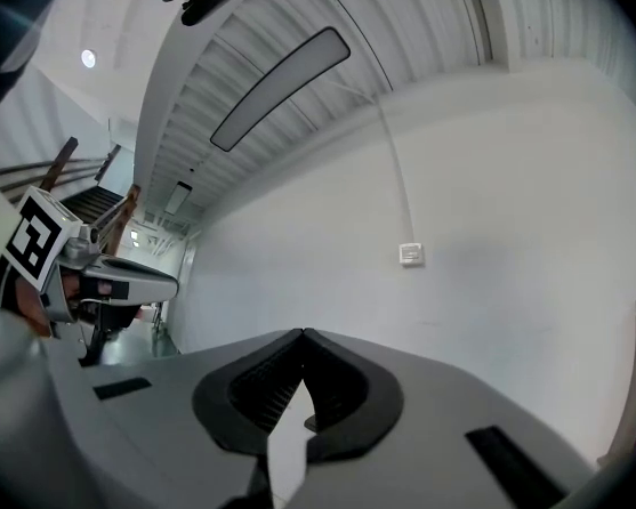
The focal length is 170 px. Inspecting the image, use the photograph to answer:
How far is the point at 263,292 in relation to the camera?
44.56 inches

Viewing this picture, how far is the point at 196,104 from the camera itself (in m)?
0.984

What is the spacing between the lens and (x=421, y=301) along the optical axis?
0.584 meters

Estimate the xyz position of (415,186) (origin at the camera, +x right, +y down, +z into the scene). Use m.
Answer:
(0.442, -0.302, 0.703)

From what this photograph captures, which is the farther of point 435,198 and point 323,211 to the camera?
point 323,211

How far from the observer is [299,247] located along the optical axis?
1.036 meters

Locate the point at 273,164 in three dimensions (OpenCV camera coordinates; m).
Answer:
(-0.446, -0.919, 1.602)

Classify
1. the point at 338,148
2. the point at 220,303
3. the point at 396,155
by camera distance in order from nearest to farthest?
1. the point at 396,155
2. the point at 338,148
3. the point at 220,303

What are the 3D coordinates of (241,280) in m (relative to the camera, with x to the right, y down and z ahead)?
(-0.633, 0.218, 1.345)

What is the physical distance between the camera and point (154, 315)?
2859 millimetres

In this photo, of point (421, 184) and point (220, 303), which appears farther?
point (220, 303)

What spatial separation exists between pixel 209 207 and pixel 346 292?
3.066m

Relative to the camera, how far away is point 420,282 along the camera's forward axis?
1.985ft

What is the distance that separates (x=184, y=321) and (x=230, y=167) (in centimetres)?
231.6

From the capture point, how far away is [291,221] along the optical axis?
115.0cm

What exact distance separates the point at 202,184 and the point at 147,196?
61.49 inches

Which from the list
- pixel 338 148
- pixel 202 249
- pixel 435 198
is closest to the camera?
pixel 435 198

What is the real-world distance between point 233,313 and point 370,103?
77.59 inches

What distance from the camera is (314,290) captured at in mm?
885

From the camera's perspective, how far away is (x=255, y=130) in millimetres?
1332

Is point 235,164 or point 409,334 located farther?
point 235,164

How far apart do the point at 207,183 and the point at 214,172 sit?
32.1cm

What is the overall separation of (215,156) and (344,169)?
1602mm
